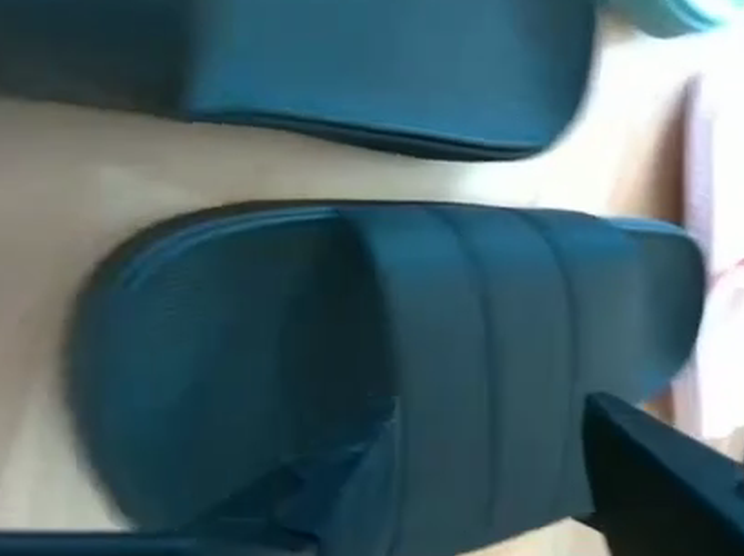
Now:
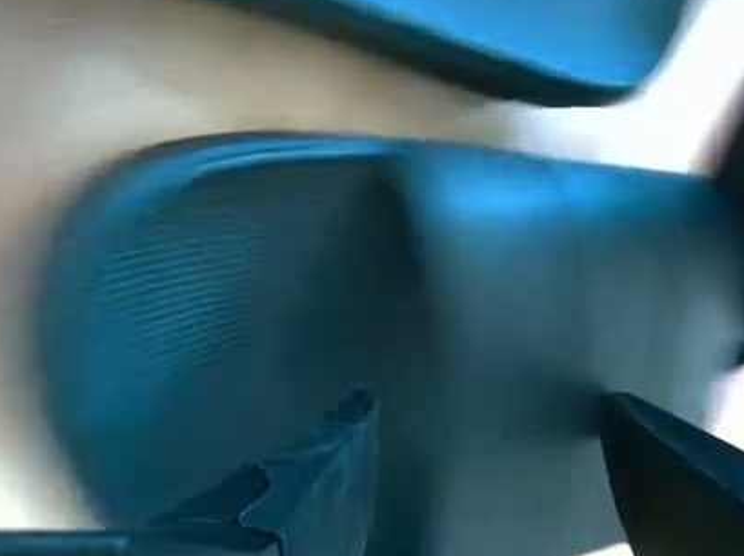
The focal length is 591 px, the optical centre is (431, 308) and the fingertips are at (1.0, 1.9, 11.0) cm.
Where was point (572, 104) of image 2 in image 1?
[496, 159]
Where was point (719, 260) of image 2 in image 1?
[624, 277]
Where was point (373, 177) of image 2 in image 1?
[333, 234]
